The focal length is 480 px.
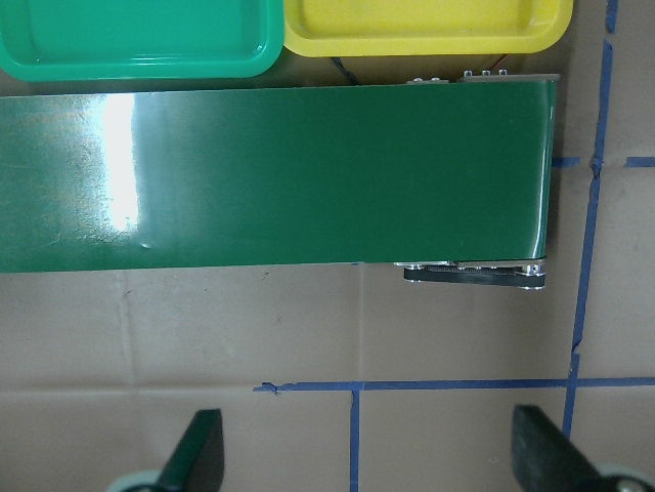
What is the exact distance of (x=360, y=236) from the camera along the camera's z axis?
1.351 feet

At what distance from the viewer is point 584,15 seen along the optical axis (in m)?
0.440

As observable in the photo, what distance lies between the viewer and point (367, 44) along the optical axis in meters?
0.418

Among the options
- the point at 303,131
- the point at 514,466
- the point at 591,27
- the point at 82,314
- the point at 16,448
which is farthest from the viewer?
the point at 16,448

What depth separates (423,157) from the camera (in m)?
0.398

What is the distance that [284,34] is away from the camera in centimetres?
41.4

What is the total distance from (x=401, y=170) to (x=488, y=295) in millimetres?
187

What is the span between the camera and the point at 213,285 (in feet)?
1.637

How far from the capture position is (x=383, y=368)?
520 millimetres

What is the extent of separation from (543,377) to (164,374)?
1.368 ft

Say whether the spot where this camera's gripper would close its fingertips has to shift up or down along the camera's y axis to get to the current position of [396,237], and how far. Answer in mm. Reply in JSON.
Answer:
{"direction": "up", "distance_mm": 65}

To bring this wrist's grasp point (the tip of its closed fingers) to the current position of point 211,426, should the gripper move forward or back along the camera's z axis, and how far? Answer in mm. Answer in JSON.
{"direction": "back", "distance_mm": 27}

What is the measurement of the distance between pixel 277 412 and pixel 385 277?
0.196 metres

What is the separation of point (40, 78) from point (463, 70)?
0.385 m

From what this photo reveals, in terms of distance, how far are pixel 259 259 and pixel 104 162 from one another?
0.152 meters

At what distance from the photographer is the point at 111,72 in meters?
0.420

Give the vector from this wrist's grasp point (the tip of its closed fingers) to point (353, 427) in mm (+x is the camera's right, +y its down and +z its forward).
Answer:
(15, 147, 376)

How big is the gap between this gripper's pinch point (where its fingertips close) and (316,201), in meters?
0.264

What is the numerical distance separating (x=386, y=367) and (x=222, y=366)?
179 millimetres

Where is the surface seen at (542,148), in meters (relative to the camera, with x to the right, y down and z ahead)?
(0.177, -0.081, 0.396)

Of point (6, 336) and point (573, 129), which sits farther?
point (6, 336)

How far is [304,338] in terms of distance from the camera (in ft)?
1.682

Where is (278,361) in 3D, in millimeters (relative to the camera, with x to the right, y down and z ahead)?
(-55, 125, 519)

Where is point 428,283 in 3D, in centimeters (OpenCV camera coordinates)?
(10.3, 3.9, 49.8)

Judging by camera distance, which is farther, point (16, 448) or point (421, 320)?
point (16, 448)

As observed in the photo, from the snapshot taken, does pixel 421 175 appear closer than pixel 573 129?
Yes

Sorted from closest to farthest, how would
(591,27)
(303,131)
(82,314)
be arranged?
(303,131)
(591,27)
(82,314)
